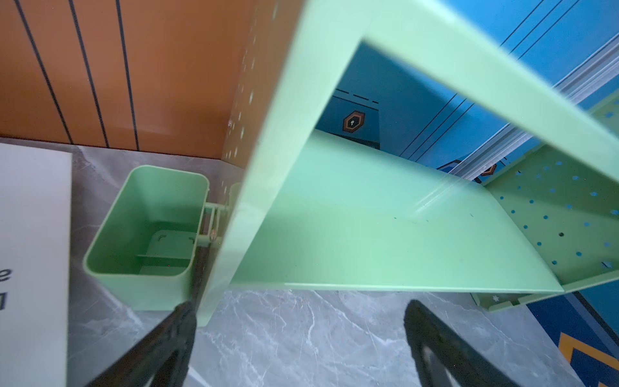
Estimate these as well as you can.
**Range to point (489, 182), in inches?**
approx. 17.0 inches

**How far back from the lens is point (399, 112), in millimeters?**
approx. 423 millimeters

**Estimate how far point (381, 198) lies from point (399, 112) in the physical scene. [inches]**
approx. 9.4 inches

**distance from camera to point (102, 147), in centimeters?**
approx. 31.2 centimeters

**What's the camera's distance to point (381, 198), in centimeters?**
approx. 26.4 centimeters

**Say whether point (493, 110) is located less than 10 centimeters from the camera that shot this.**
yep

